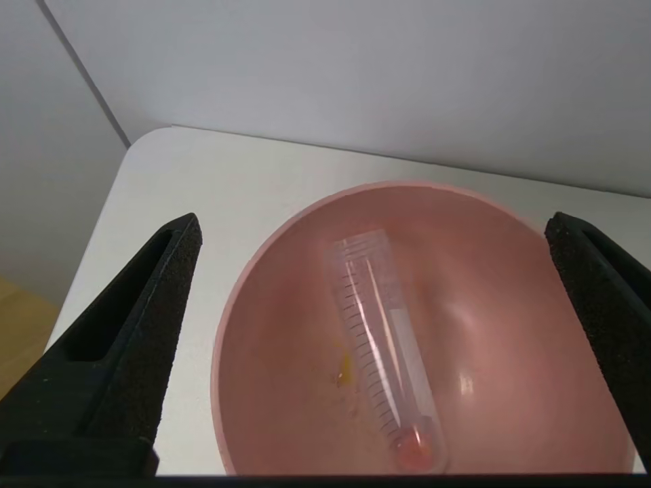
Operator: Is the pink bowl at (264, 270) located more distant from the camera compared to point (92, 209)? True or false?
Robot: false
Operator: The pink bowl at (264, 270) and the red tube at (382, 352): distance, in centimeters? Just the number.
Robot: 8.1
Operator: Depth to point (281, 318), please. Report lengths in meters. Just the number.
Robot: 0.197
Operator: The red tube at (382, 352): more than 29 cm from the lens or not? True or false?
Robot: false
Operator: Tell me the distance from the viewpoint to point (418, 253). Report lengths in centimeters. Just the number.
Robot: 21.2
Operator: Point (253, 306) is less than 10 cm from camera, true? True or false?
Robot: false
